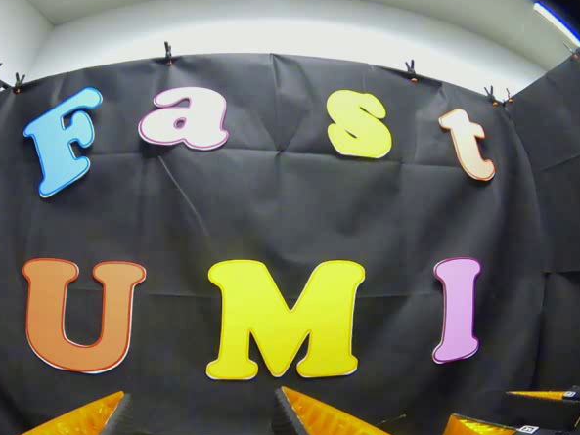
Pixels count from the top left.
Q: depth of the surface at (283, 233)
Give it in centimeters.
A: 63.1
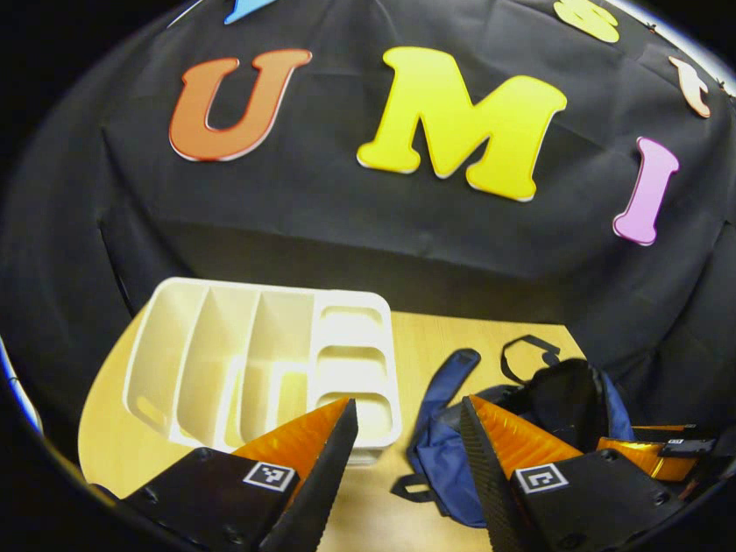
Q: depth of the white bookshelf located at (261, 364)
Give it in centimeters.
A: 40.5
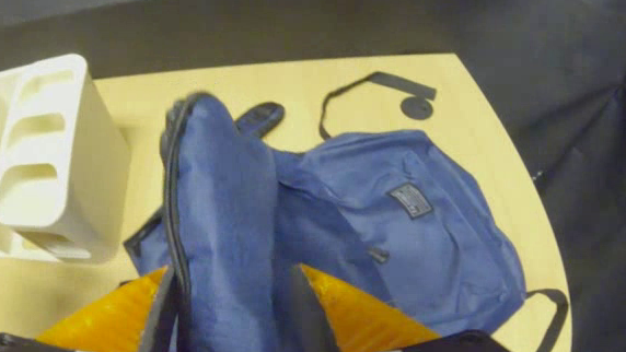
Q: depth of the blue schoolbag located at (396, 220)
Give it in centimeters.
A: 41.0
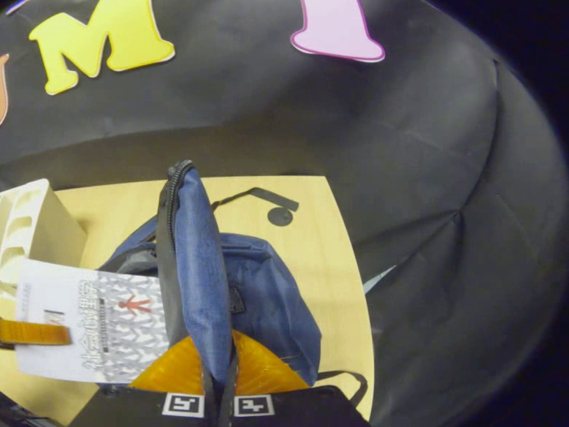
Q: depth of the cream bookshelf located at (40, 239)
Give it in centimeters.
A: 25.7
